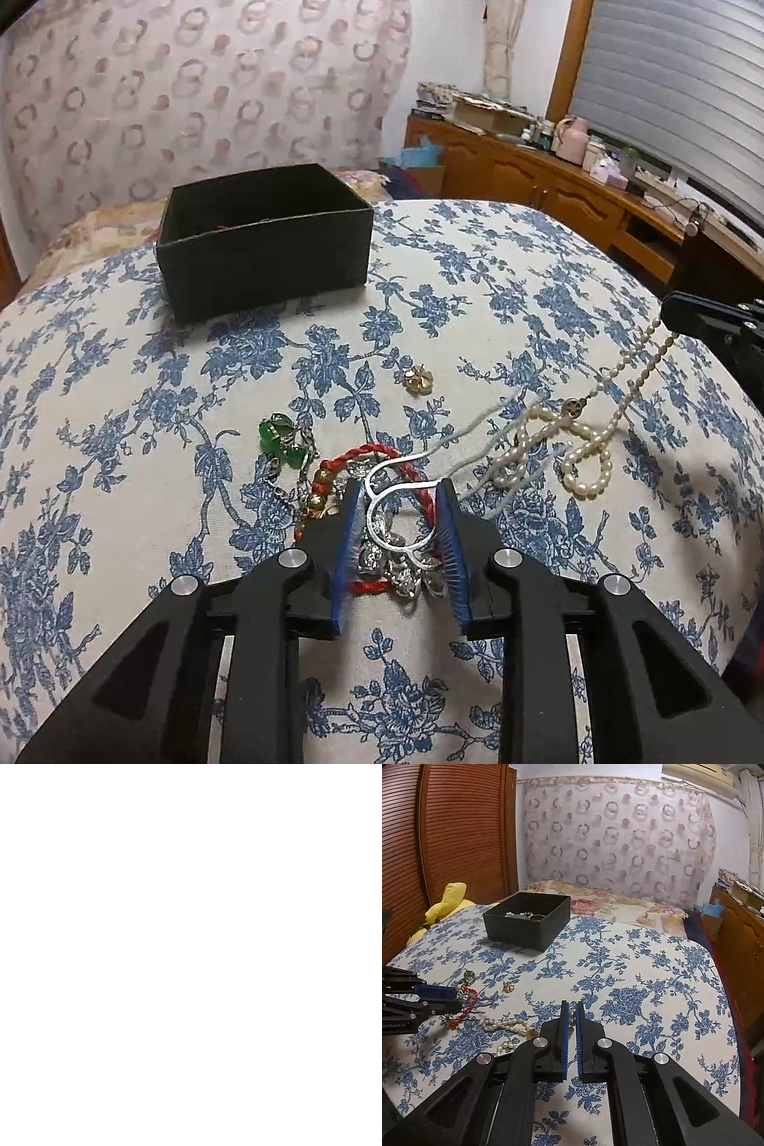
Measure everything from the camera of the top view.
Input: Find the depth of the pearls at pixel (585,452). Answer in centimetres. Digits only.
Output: 16.5
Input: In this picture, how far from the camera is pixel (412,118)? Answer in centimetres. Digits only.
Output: 181.5
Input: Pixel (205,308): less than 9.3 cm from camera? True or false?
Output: false
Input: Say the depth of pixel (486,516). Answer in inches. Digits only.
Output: 5.5
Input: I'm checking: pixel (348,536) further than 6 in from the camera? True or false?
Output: false
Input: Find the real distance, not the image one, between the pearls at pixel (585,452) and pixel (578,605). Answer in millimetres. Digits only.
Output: 124
